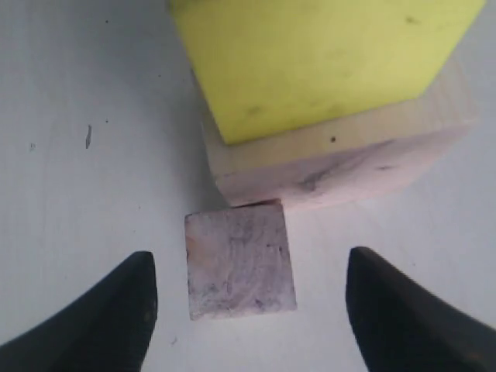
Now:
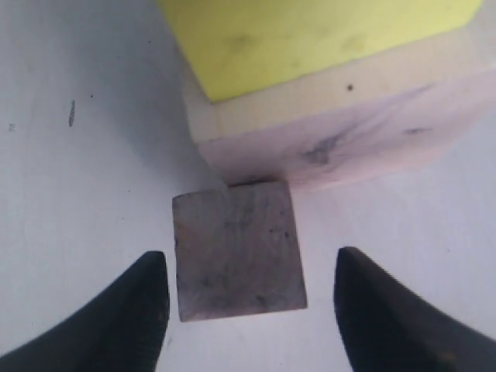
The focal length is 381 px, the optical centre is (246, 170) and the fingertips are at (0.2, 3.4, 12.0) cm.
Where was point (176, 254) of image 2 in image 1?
[187, 263]
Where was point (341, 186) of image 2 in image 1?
[324, 208]
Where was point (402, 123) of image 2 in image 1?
[374, 163]
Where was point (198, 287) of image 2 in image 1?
[206, 292]
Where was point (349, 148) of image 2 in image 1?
[333, 180]
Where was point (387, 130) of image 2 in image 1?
[363, 167]
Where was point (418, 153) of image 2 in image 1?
[389, 184]
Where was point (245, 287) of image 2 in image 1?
[246, 292]
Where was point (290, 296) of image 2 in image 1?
[283, 300]
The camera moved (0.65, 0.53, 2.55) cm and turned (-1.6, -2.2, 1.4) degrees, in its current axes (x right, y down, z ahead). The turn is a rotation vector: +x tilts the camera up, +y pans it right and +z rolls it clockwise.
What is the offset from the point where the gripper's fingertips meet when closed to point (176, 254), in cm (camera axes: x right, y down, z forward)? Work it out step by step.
Same point in image 1: (187, 263)
Lens distortion: small
Corrected for the turn = (187, 263) rotated by (1.6, 2.2, -1.4) degrees = (204, 253)
Shift in x = 204 - 176 = 28 px
Pixels from centre = 204 - 246 = -42 px
Depth = (focal length · move right - pixels from centre · move ahead) / shift = (381 · 0.65 - (-42) · 2.55) / 28 = (247.65 - (-107.1)) / 28 = 354.75 / 28 = 12.7 cm
Right of the camera = (x - centre x) · depth / focal length = (176 - 246) · 12.7 / 381 = -2.3 cm
Down from the camera = (y - centre y) · depth / focal length = (254 - 170) · 12.7 / 381 = 2.8 cm
From the fingertips = (right, down, depth) - fingertips = (-2.3, 2.8, 12.7) - (0.2, 3.4, 12.0) = (-2.5, -0.6, 0.7) cm
Is that point where the fingertips would close? maybe
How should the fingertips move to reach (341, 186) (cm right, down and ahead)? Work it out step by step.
Same point in image 1: (324, 208)
Lens distortion: small
Corrected for the turn = (324, 208) rotated by (1.6, 2.2, -1.4) degrees = (340, 195)
Shift in y = 195 - 186 = 9 px, too small to triangulate
Depth by eye ≈ 15.8 cm
Right of the camera = (x - centre x) · depth / focal length = (341 - 246) · 15.8 / 381 = 3.9 cm
Down from the camera = (y - centre y) · depth / focal length = (186 - 170) · 15.8 / 381 = 0.7 cm
From the fingertips = (right, down, depth) - fingertips = (3.9, 0.7, 15.8) - (0.2, 3.4, 12.0) = (3.7, -2.7, 3.8) cm
Is that point where the fingertips would close? no
